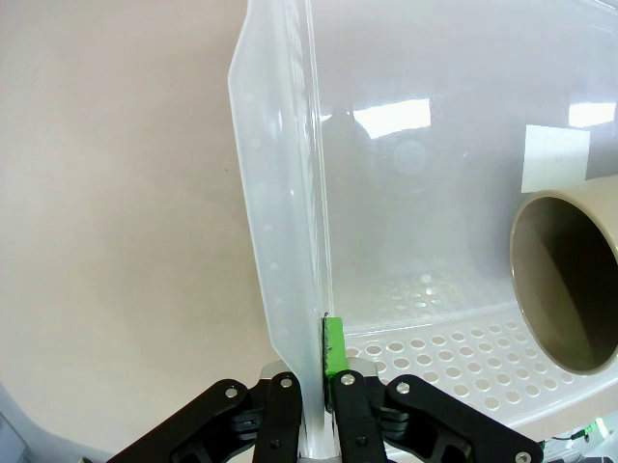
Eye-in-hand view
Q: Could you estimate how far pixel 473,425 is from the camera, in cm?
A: Looks like 7.9 centimeters.
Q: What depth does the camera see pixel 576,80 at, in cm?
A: Approximately 16.7 centimeters.
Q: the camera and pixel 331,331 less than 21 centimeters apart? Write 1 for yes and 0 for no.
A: 1
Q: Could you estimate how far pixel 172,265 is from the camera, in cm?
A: I'd say 23.0 centimeters.
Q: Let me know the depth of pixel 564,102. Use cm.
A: 17.3 centimeters, roughly.
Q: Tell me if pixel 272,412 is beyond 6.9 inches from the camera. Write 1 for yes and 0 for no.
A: 0
